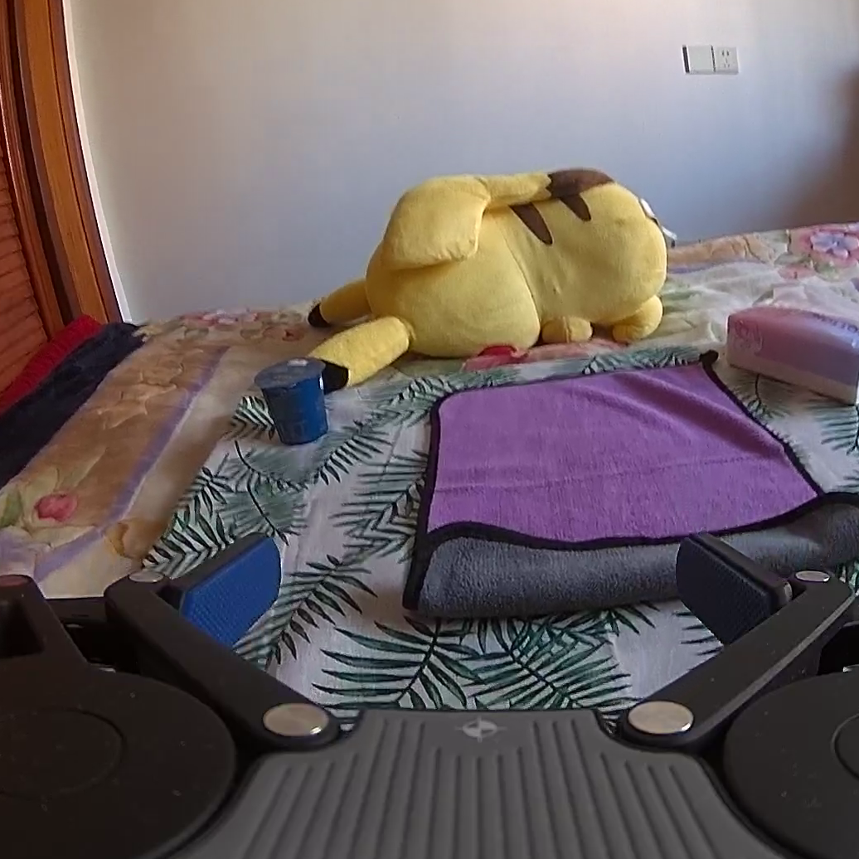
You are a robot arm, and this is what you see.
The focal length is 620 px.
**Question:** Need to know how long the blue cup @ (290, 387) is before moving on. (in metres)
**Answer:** 0.081 metres.

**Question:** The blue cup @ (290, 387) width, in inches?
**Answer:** 2.1 inches.

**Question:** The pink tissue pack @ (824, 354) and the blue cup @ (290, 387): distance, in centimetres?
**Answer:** 49.3 centimetres.

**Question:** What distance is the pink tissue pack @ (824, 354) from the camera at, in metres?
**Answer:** 0.513 metres.

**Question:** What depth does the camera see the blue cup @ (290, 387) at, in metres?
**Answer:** 0.537 metres.

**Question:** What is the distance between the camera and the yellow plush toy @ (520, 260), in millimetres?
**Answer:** 742 millimetres.

